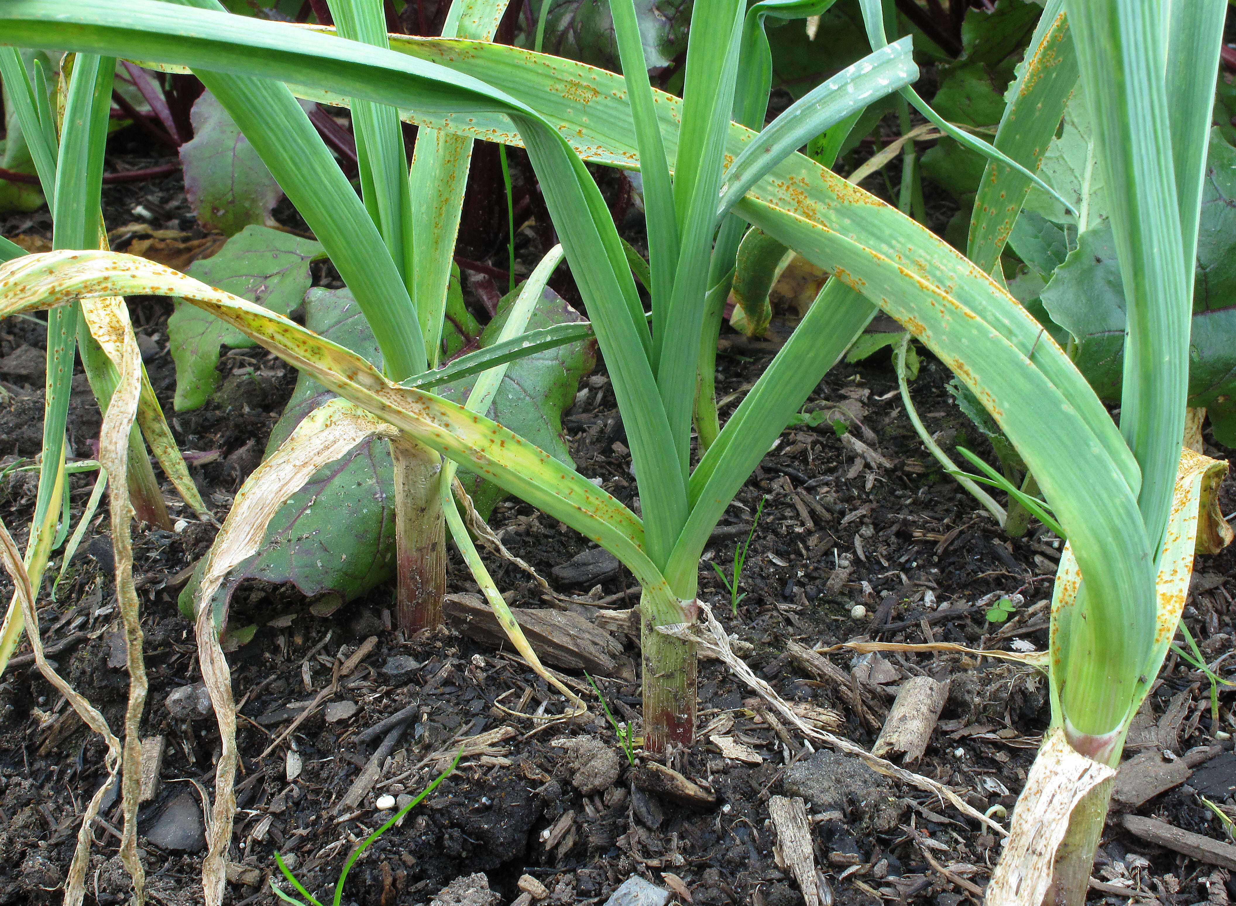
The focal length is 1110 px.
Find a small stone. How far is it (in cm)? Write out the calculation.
Location: (844, 790)
Endpoints: (790, 768), (900, 812)
Size in the image = √((900 - 790)² + (812 - 768)²) = 118 px
True size ≈ 4.2 cm
Depth = focal length × true size / size in the image = 1110 × 4.2 / 118 = 39.5 cm
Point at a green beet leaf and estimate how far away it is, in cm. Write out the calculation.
Location: (361, 478)
Endpoints: (216, 601), (569, 308)
Size in the image = √((569 - 216)² + (601 - 308)²) = 459 px
True size ≈ 19.5 cm
Depth = focal length × true size / size in the image = 1110 × 19.5 / 459 = 47.2 cm
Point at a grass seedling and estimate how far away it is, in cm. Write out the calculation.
Location: (360, 847)
Endpoints: (286, 901), (461, 755)
Size in the image = √((461 - 286)² + (901 - 755)²) = 228 px
True size ≈ 7.2 cm
Depth = focal length × true size / size in the image = 1110 × 7.2 / 228 = 35.1 cm
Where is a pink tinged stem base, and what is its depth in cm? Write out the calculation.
Location: (418, 537)
Endpoints: (415, 443), (420, 628)
Size in the image = √((420 - 415)² + (628 - 443)²) = 185 px
True size ≈ 7.5 cm
Depth = focal length × true size / size in the image = 1110 × 7.5 / 185 = 45.0 cm
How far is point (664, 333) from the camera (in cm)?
33.7
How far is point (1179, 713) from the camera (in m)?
0.44
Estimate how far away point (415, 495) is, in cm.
42.8
